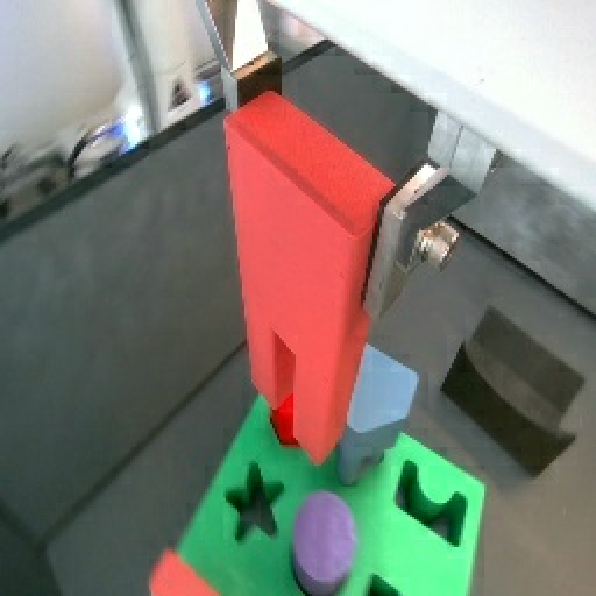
Input: How far does the camera sit from the grey-blue pentagonal peg (centimetres)? Number only. If it isn't there, say "missing".
Output: 28.1
Input: Check whether the camera can see a purple cylinder. (yes/no)
Output: Yes
Input: Is the spot at x=536, y=331 nearer the camera than the spot at x=57, y=543 is? (yes/no)
Output: No
